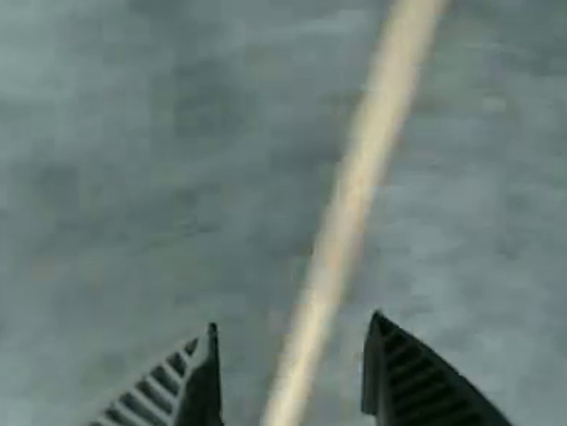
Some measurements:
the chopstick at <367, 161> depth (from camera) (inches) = 6
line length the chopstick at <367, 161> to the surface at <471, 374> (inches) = 2
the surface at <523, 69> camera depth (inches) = 6
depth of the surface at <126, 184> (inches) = 6
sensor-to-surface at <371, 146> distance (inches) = 6
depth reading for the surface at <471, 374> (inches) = 6
